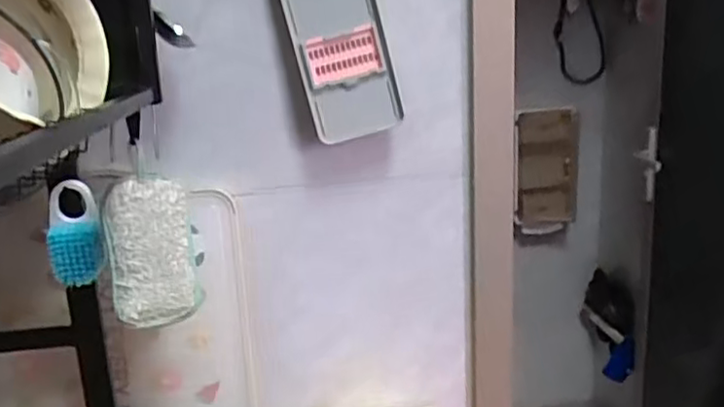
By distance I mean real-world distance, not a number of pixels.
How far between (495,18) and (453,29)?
141 millimetres

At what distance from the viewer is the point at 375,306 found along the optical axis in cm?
85.1

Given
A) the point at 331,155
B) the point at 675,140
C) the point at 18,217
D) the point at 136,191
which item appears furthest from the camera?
the point at 675,140

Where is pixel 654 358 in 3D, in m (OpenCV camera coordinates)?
(0.734, 0.390, 1.678)

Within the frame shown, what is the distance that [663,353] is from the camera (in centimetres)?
167.8

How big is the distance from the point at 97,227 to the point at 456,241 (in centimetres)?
43.2

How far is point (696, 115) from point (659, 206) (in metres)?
0.23

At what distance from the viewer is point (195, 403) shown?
0.78 meters

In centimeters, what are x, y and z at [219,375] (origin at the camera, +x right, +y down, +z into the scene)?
(-17.0, 20.5, 79.7)

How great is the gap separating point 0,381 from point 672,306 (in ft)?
4.89

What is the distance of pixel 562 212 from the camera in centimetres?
211.2

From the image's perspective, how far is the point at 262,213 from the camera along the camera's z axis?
2.571ft

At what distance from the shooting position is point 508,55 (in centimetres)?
81.1

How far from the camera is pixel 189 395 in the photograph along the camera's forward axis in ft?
2.54

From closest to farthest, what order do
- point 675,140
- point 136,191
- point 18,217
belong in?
point 136,191 → point 18,217 → point 675,140

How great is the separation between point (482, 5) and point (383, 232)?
0.942 feet

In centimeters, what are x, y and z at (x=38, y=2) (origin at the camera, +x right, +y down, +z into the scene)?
(-28.1, -17.4, 58.0)

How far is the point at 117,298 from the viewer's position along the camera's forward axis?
0.61 metres

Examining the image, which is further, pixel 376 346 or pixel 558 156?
pixel 558 156

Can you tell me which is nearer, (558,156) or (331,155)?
(331,155)

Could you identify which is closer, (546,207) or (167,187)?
(167,187)

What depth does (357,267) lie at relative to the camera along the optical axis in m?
0.83

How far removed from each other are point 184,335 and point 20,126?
37.1cm
